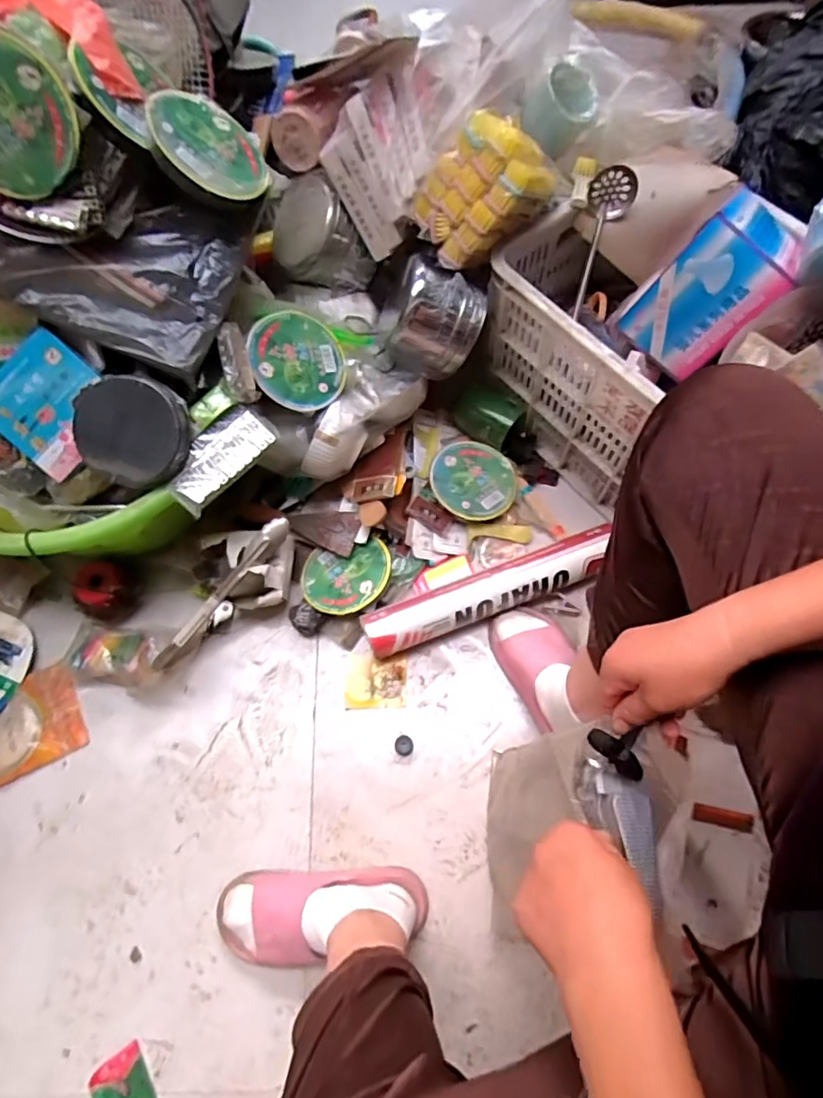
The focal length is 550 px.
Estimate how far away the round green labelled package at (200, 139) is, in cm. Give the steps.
Endpoints: (148, 98), (265, 193)
Real size ≈ 17.7 cm
Size in pixels = √((265 − 148)² + (193 − 98)²) = 151 px
Distance = focal length × real size / size in pixels = 550 × 17.7 / 151 = 64.5 cm
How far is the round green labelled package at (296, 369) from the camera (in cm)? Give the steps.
Endpoints: (295, 310), (296, 412)
Real size ≈ 14.0 cm
Size in pixels = √((296 − 295)² + (412 − 310)²) = 102 px
Distance = focal length × real size / size in pixels = 550 × 14.0 / 102 = 75.5 cm
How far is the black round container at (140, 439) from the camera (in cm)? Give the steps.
Endpoints: (72, 432), (192, 432)
Real size ≈ 15.1 cm
Size in pixels = 192 − 72 = 120 px
Distance = focal length × real size / size in pixels = 550 × 15.1 / 120 = 69.2 cm
